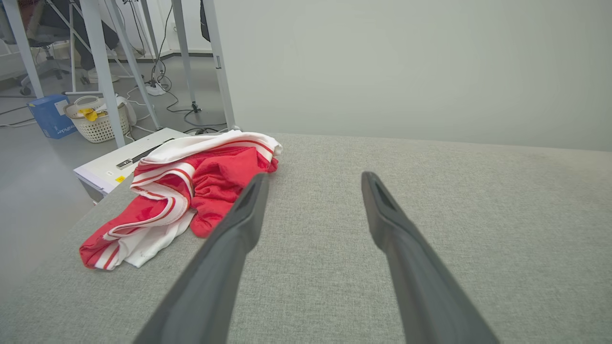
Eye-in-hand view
What's the distance from my viewpoint to the laundry basket at column 95, row 122? Tell me briefly.
Close to 97.9 centimetres.

What's the distance from my viewpoint to the garment at column 191, row 190? Tell me briefly.
Close to 25.6 centimetres.

What's the distance from my viewpoint to point column 223, row 232? Tell me briefly.
Close to 7.6 centimetres.

What's the distance from my viewpoint to point column 127, row 216? Tell me briefly.
Close to 23.1 centimetres.

